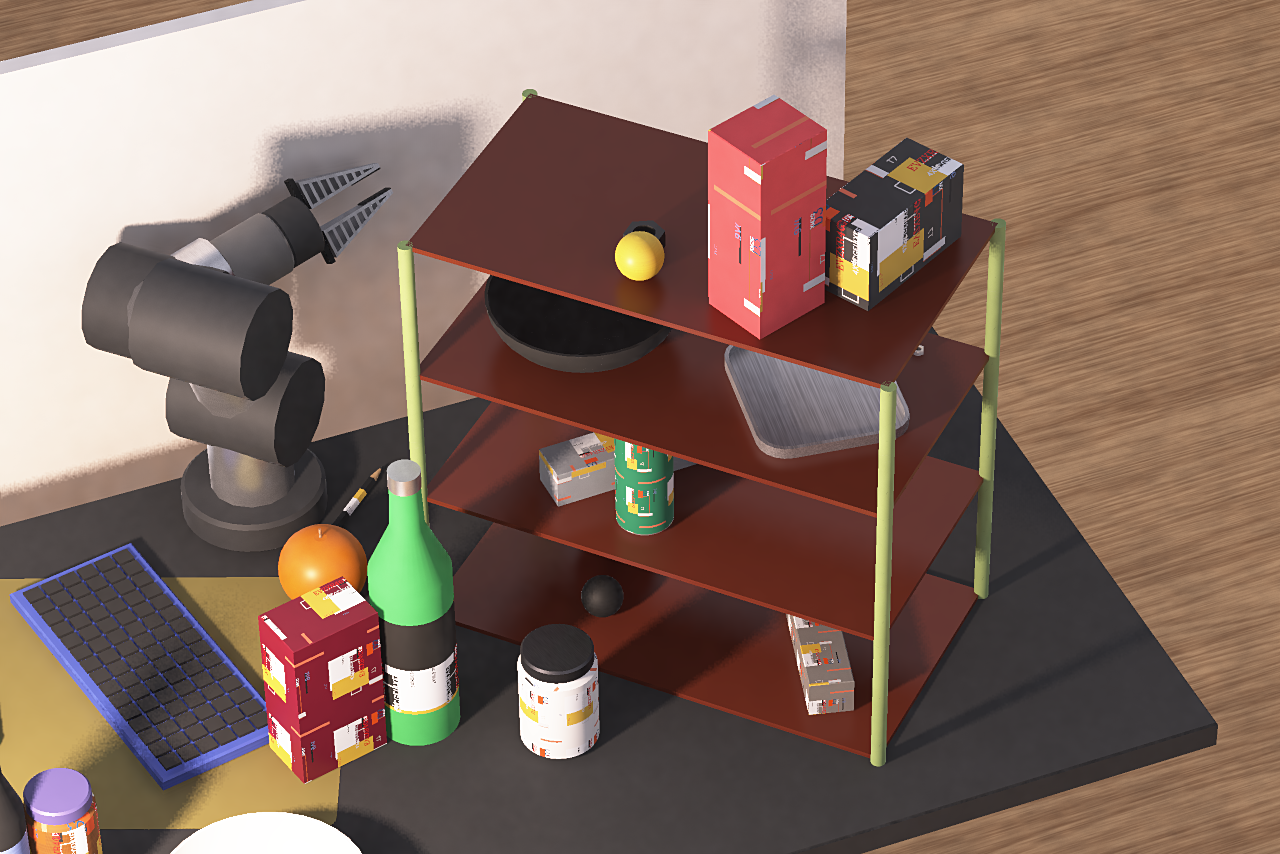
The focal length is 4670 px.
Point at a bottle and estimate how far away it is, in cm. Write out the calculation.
Location: (414, 617)
Endpoints: (371, 605), (453, 599)
Size in the image = √((453 − 371)² + (605 − 599)²) = 82 px
Physical size ≈ 7.3 cm
Depth = focal length × physical size / size in the image = 4670 × 7.3 / 82 = 415.7 cm
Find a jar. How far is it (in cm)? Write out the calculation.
Location: (558, 691)
Endpoints: (556, 624), (560, 758)
Size in the image = √((560 − 556)² + (758 − 624)²) = 134 px
Physical size ≈ 12.4 cm
Depth = focal length × physical size / size in the image = 4670 × 12.4 / 134 = 432.1 cm
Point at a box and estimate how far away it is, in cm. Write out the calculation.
Location: (767, 216)
Endpoints: (767, 98), (767, 334)
Size in the image = 334 − 98 = 236 px
Physical size ≈ 20.6 cm
Depth = focal length × physical size / size in the image = 4670 × 20.6 / 236 = 407.6 cm
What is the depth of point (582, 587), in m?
4.41
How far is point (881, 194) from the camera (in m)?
4.02
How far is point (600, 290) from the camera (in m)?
4.05
